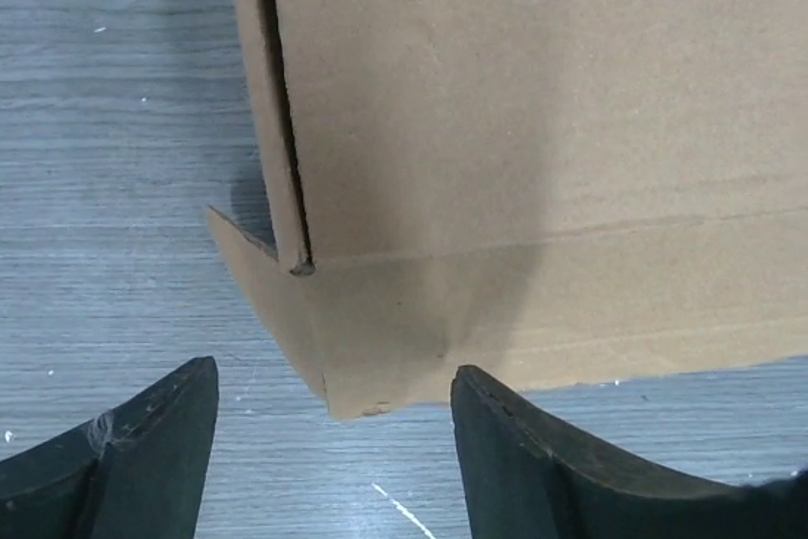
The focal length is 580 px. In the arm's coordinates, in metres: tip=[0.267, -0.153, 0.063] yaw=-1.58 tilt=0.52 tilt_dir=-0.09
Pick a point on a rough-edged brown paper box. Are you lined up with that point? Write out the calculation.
Rough-edged brown paper box: at (534, 168)
Spot straight below the gripper: (328, 366)
Offset right in the picture ≈ 0.044 m
Offset up in the picture ≈ 0.052 m
Picture right, in the arm's axes = (cos(yaw), sin(yaw)) = (cos(-1.58), sin(-1.58)) = (-0.009, -1.000)
Picture up, in the arm's axes = (-sin(yaw), cos(yaw)) = (1.000, -0.009)
Move = offset right * picture right + offset up * picture up = 0.044 * (-0.009, -1.000) + 0.052 * (1.000, -0.009) = (0.052, -0.044) m
Goal = tip + move = (0.267, -0.153) + (0.052, -0.044) = (0.319, -0.197) m
Length of the move = sqrt(0.052^2 + (-0.044)^2) = 0.068 m
Lined up (within 0.02 m)? 0.068 >= 0.02, so no
